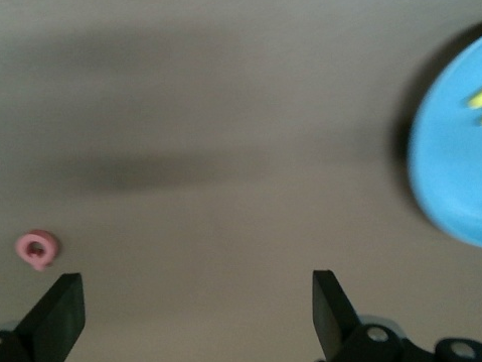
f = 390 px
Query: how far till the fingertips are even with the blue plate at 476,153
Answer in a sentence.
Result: The gripper's remaining advance to be level with the blue plate at 476,153 is 16.0 centimeters.
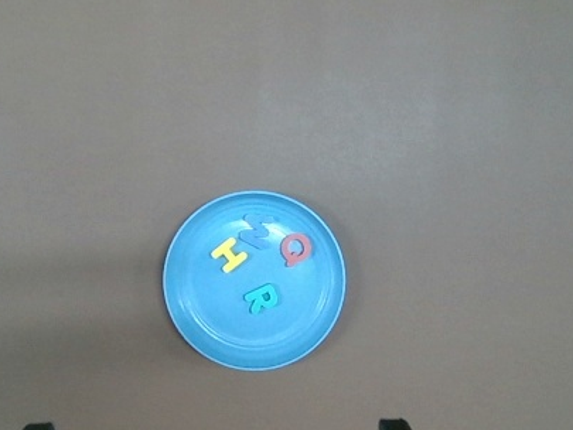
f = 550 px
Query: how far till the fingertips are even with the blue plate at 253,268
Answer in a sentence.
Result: The gripper's remaining advance to be level with the blue plate at 253,268 is 44.7 centimeters.
